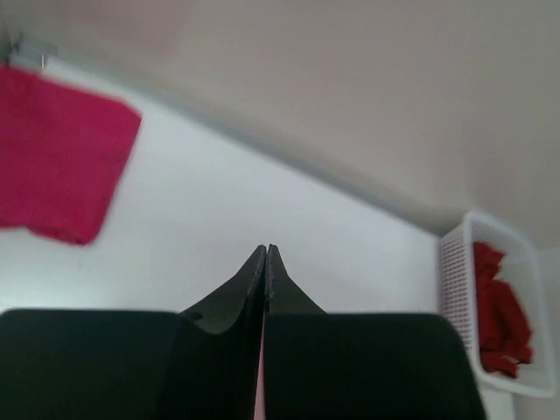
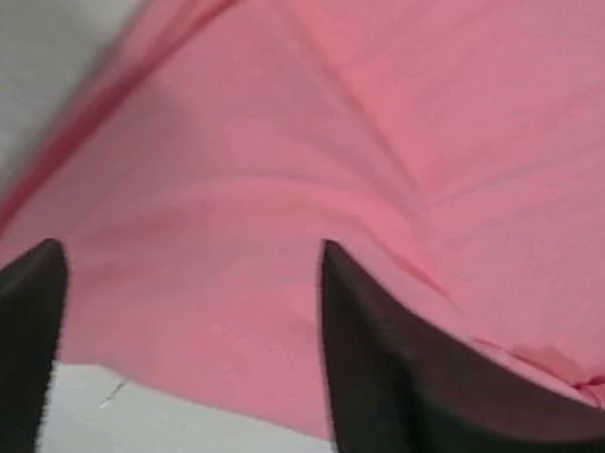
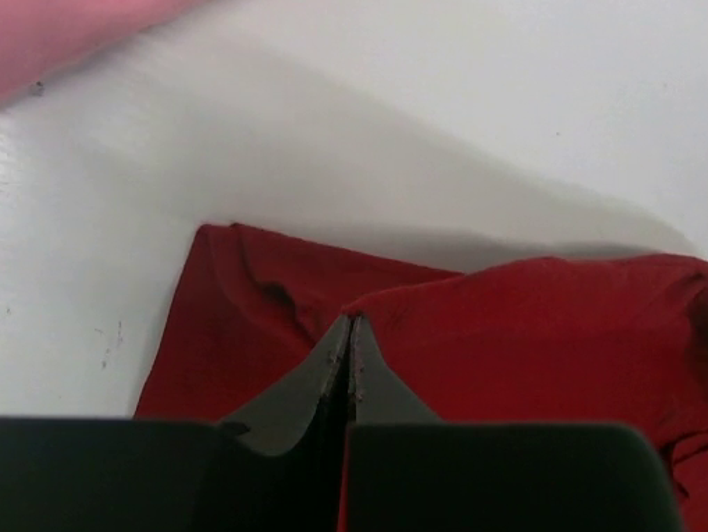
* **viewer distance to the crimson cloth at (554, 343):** 317 mm
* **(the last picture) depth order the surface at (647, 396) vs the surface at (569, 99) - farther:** the surface at (647, 396)
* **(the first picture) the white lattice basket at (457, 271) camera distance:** 740 mm
